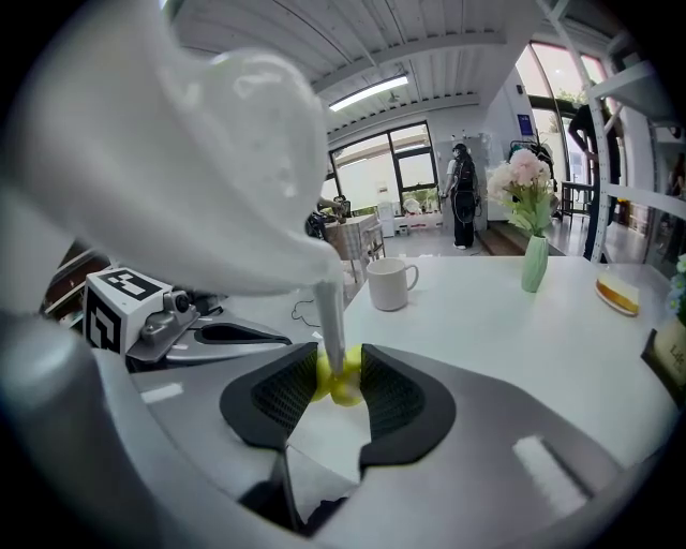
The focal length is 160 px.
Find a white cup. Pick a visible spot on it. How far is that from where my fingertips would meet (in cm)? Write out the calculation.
Where the fingertips would meet: at (333, 344), depth: about 10.7 cm
White cup: at (387, 275), depth: about 29.4 cm
Forward = object depth - fingertip depth = 29.4 - 10.7 = 18.7 cm
Right of the fingertips: about 8.9 cm
Down from the fingertips: about -4.1 cm
Straight-line distance = sqrt(forward^2 + right^2 + down^2) = sqrt(18.7^2 + 8.9^2 + (-4.1)^2) = 21.1 cm
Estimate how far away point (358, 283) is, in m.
2.04
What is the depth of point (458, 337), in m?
0.23
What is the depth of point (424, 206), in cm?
347.6
